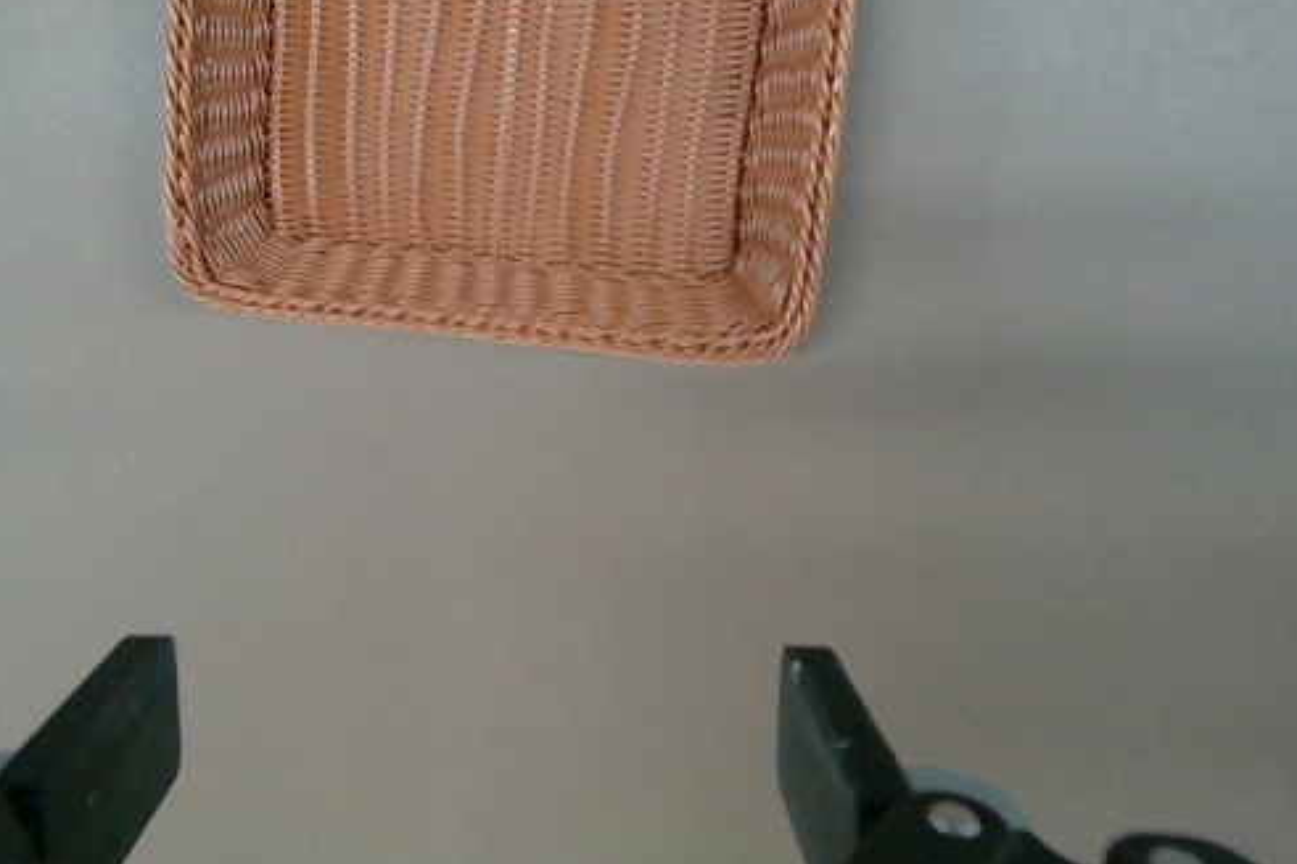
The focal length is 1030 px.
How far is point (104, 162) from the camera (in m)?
0.599
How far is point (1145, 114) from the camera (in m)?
0.565
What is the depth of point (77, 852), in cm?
11.9
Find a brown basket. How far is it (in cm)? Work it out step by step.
Position in the image: (497, 93)
Edges: (169, 63), (840, 126)
Apparent span = √((840 - 169)² + (126 - 63)²) = 674 px
Physical span ≈ 34.3 cm
Depth = focal length × physical span / apparent span = 1030 × 34.3 / 674 = 52.4 cm
